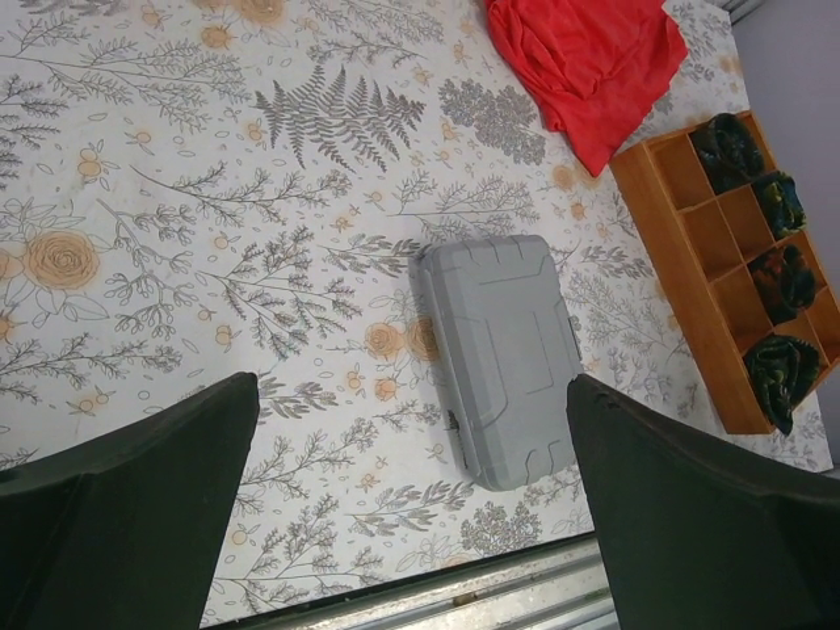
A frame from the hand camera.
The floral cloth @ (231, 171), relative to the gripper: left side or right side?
left
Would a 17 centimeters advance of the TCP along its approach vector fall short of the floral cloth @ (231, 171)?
yes
